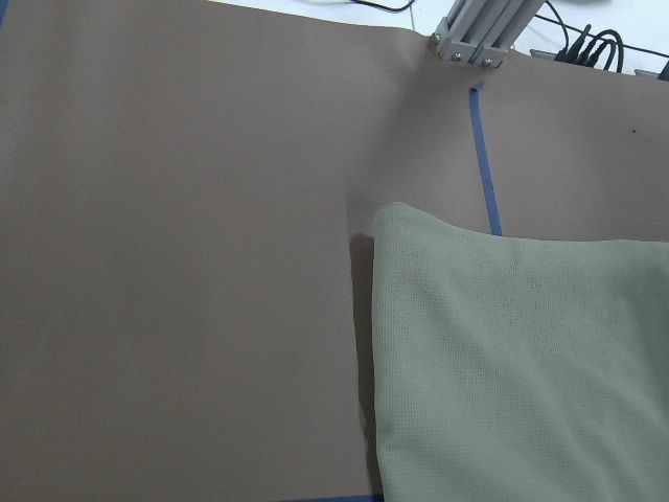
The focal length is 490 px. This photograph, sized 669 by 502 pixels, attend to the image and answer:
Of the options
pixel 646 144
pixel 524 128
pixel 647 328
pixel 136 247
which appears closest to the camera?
pixel 136 247

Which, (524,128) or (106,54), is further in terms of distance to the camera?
(524,128)

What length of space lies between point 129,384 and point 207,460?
65 millimetres

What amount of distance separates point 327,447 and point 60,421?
15.7 centimetres

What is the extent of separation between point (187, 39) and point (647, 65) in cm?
65.9

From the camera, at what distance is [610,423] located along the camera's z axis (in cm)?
36.2

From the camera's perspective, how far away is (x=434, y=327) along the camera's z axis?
354 millimetres

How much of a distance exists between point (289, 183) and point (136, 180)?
109 mm

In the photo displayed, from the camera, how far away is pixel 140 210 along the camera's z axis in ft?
1.095

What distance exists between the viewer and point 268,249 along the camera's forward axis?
34.7 cm

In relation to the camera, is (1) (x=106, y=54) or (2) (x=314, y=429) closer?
(2) (x=314, y=429)

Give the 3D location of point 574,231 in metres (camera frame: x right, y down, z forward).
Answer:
(0.211, -0.020, 0.428)

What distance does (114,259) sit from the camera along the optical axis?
317 millimetres

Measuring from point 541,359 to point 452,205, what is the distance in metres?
0.139

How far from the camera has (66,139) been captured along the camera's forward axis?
13.37 inches

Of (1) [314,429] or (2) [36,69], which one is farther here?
(2) [36,69]

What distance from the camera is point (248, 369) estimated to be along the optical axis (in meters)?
0.313

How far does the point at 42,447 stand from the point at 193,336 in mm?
100

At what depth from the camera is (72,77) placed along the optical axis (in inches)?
14.13

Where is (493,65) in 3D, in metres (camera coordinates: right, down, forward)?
(0.155, -0.184, 0.473)

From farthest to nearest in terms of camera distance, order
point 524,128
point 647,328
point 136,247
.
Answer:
point 524,128 > point 647,328 > point 136,247

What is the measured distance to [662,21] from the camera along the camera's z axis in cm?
77.2

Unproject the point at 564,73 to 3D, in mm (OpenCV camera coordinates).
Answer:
(239, -188, 505)
